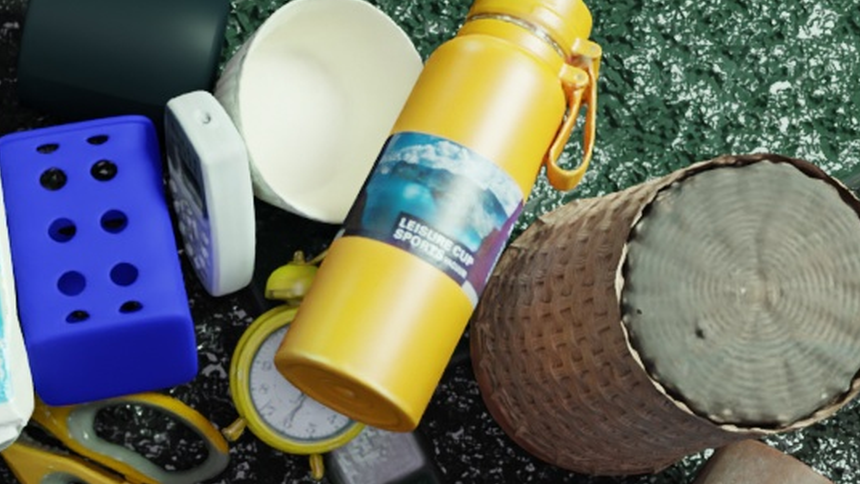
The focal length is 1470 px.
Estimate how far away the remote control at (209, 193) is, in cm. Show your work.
Opposite edges: (198, 91), (223, 295)
True span parallel to the image plane ≈ 10.5 cm
Span in the image = √((223 − 198)² + (295 − 91)²) = 206 px
Distance = focal length × true span / span in the image = 1470 × 10.5 / 206 = 74.9 cm
